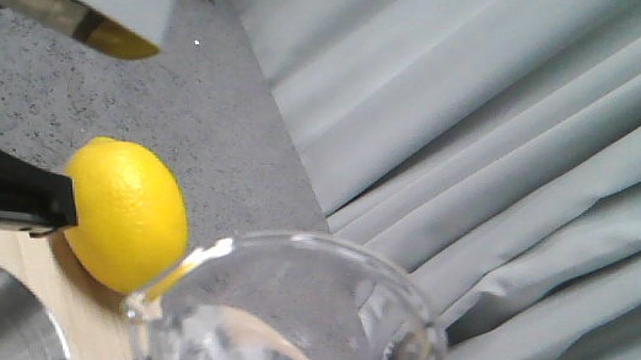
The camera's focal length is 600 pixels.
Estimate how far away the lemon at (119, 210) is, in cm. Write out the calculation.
Actual size: about 6.4 cm
Edge pixels: (69, 244), (173, 175)
Size in pixels = sqrt((173 - 69)^2 + (244 - 175)^2) = 125 px
Depth = focal length * actual size / size in pixels = 600 * 6.4 / 125 = 30.7 cm
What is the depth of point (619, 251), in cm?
51.8
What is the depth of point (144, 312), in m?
0.097
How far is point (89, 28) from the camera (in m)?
0.144
